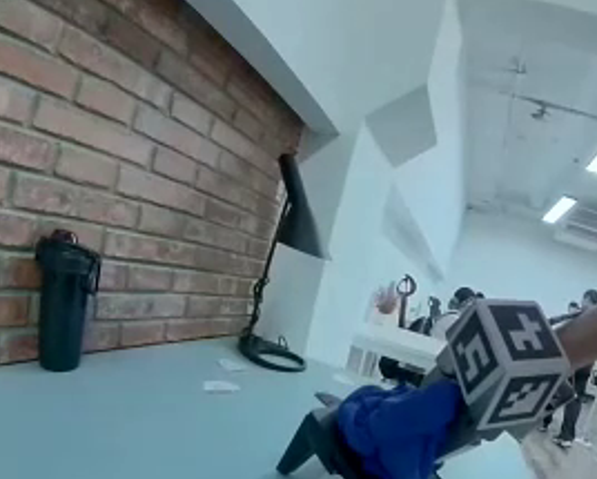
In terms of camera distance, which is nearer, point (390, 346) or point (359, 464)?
point (359, 464)

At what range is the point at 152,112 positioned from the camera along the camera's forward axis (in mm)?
664

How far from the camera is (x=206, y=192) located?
825mm

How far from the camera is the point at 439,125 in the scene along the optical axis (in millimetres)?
1304

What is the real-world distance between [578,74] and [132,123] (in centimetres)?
352.7

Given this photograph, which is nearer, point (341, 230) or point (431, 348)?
point (341, 230)

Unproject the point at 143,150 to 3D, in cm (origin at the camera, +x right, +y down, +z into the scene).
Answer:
(-29.4, -17.7, 66.3)

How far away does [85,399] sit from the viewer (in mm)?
416

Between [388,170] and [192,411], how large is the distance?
3.750ft

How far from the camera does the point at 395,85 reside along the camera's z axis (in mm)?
1022

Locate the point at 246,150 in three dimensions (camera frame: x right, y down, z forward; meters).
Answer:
(-0.137, -0.232, 0.922)

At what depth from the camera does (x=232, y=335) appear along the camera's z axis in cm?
98.8

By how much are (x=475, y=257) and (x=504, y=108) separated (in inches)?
94.55

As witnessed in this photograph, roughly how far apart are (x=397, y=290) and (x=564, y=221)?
390.1cm

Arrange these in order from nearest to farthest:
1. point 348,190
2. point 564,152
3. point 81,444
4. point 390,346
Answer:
point 81,444
point 348,190
point 390,346
point 564,152

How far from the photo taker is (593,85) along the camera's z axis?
242.7 cm

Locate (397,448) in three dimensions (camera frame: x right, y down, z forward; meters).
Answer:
(0.084, 0.183, 0.248)

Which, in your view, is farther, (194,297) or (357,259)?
(357,259)

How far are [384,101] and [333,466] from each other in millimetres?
1015

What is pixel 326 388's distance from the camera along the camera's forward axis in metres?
0.672

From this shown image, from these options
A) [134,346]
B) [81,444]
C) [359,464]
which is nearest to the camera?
[359,464]

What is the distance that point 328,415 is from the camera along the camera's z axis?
1.013 feet

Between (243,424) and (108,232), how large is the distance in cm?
42.5
